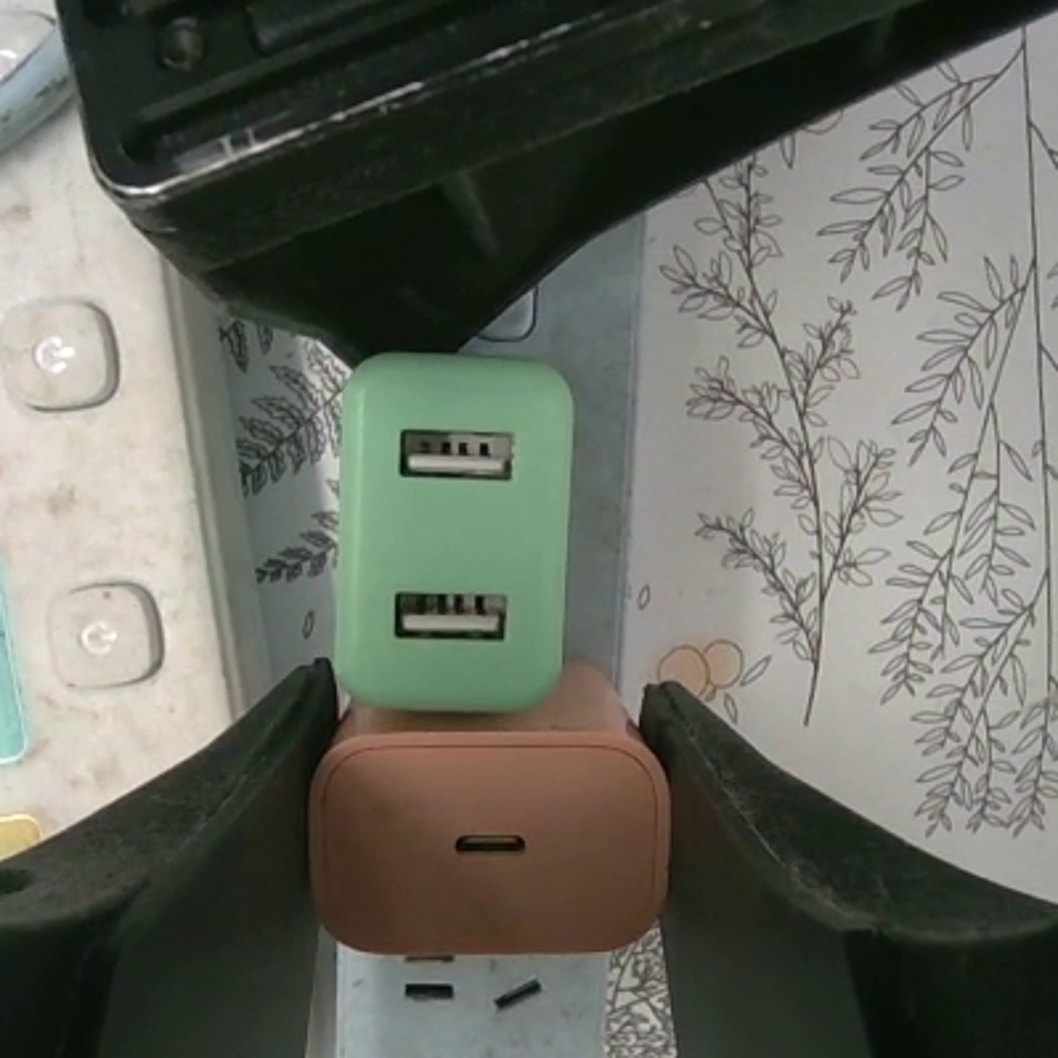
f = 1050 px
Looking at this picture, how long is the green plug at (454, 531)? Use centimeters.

3.9 cm

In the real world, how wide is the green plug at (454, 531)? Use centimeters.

2.5 cm

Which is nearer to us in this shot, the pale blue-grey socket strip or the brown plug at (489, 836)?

the brown plug

